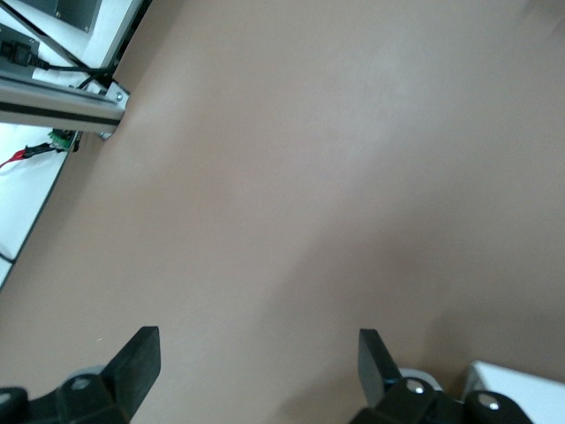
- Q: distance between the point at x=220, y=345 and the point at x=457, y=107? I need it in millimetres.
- Straight line: 444 millimetres.
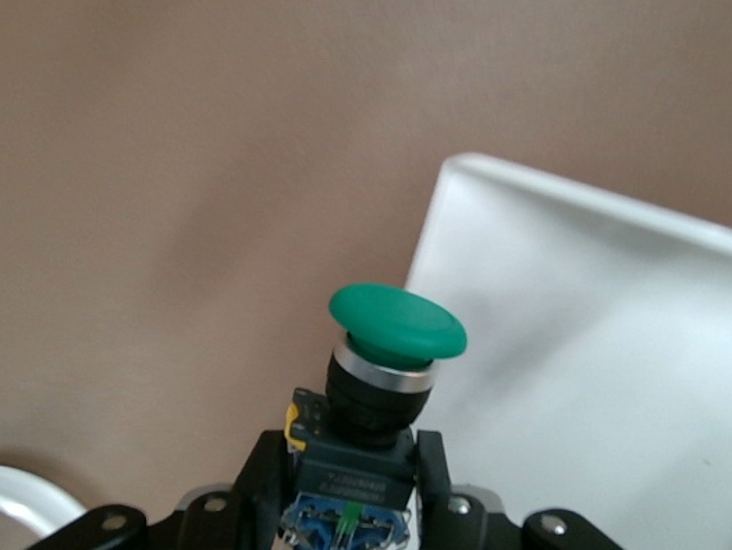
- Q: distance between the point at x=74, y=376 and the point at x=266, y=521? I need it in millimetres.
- Straight line: 257 millimetres.
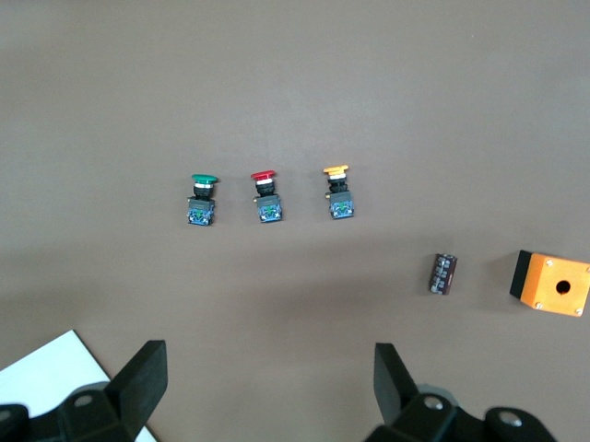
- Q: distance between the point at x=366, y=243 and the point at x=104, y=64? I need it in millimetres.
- Straight line: 510 millimetres.
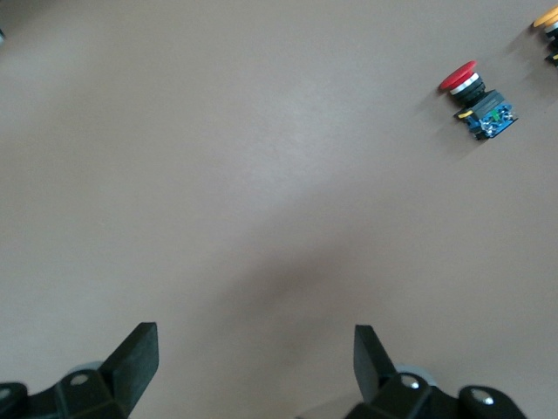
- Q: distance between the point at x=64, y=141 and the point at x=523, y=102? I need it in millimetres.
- Straight line: 529 millimetres.
